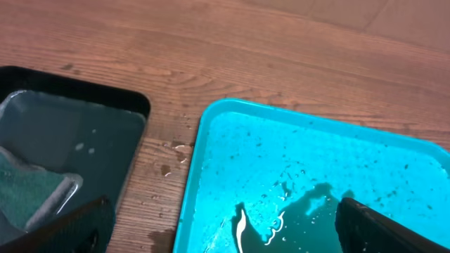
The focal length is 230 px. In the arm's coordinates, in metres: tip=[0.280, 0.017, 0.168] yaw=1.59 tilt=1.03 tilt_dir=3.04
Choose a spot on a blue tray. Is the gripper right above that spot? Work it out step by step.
Blue tray: at (282, 160)
Spot straight below the gripper: (192, 244)
Gap right in the picture: about 0.113 m
Gap up in the picture: about 0.105 m
Picture right, in the arm's axes = (cos(yaw), sin(yaw)) = (cos(1.59), sin(1.59)) = (-0.019, 1.000)
Picture up, in the arm's axes = (-sin(yaw), cos(yaw)) = (-1.000, -0.019)
Move = gap right * picture right + gap up * picture up = 0.113 * (-0.019, 1.000) + 0.105 * (-1.000, -0.019) = (-0.107, 0.111) m
New position = tip + move = (0.280, 0.017) + (-0.107, 0.111) = (0.173, 0.128) m
Distance to move = sqrt((-0.107)^2 + 0.111^2) = 0.154 m
Lined up (within 0.02 m)? 0.154 >= 0.02, so no
